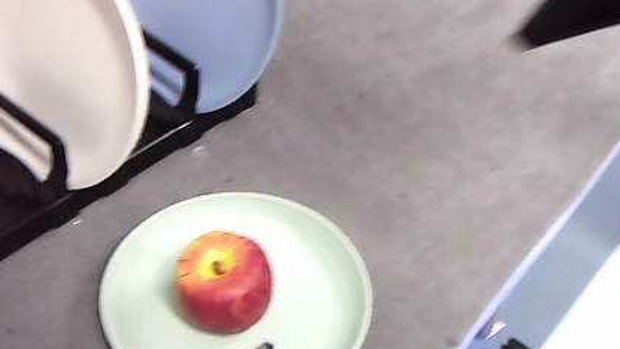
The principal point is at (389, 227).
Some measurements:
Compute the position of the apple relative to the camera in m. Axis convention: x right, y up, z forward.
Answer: [-0.119, -0.036, 0.480]
